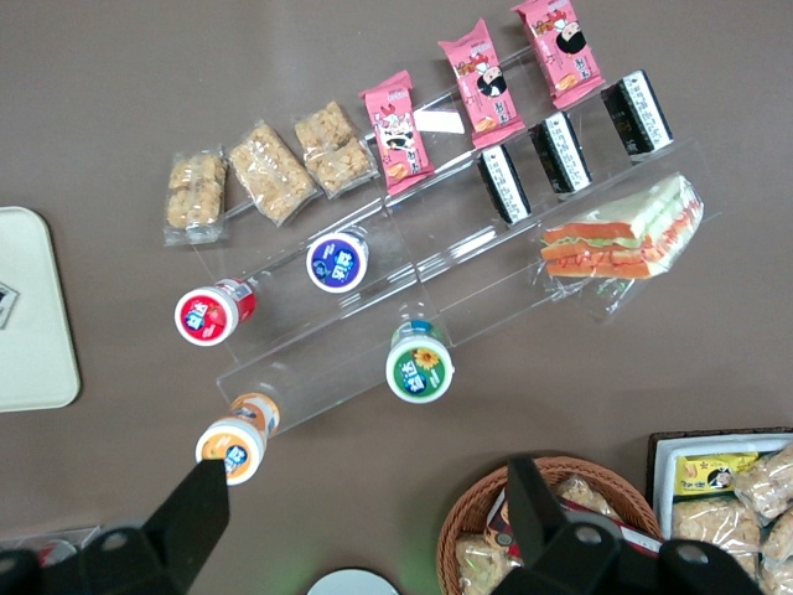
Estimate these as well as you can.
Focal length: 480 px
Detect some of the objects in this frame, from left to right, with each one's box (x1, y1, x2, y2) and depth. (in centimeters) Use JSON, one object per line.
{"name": "white plastic tray", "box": [0, 207, 81, 412], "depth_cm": 63.3}
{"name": "clear acrylic display stand", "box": [195, 50, 711, 433], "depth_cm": 60.7}
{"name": "pink snack packet", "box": [359, 71, 435, 195], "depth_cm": 52.4}
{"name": "brown wicker basket", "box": [436, 456, 660, 595], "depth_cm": 62.9}
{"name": "pink snack packet", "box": [439, 19, 525, 149], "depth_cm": 51.0}
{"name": "pink snack packet", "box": [512, 0, 605, 109], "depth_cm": 50.6}
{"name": "wrapped sandwich", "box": [541, 174, 703, 279], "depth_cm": 34.9}
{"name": "yellow snack packet", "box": [674, 452, 760, 497], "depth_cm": 60.5}

